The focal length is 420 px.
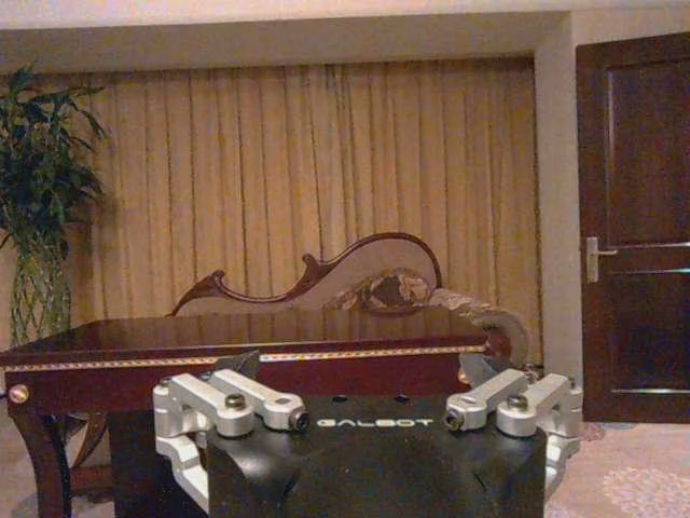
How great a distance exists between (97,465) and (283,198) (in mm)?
2008

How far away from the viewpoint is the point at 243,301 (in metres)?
2.592

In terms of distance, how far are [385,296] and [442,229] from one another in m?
1.074

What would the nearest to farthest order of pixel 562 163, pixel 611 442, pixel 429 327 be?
pixel 429 327 → pixel 611 442 → pixel 562 163

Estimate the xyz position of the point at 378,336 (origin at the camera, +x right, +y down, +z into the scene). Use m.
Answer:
(0.095, 0.183, 1.042)

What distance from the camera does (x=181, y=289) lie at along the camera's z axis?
314.7 cm

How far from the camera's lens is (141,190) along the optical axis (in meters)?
3.097

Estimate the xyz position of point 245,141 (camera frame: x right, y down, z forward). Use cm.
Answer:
(-69.9, -88.5, 309.9)

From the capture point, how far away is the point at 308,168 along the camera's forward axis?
3105mm

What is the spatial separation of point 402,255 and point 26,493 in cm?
221.1

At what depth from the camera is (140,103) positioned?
3071mm

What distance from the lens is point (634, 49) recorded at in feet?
7.041

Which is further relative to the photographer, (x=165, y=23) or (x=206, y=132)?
(x=206, y=132)

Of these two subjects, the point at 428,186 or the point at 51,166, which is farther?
the point at 428,186

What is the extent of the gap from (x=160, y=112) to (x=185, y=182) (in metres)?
0.545

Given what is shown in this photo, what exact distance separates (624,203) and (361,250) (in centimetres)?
144.4

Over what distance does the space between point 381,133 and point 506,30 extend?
1.023m

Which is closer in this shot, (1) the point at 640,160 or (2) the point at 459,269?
(1) the point at 640,160

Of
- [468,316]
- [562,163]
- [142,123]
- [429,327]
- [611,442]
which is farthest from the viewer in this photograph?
[142,123]

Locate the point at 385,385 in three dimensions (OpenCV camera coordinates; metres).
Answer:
(0.109, 0.298, 1.015)

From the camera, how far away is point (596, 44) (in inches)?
85.45

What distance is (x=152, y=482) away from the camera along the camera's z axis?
139.1 centimetres

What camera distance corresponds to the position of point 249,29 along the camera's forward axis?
7.871 feet
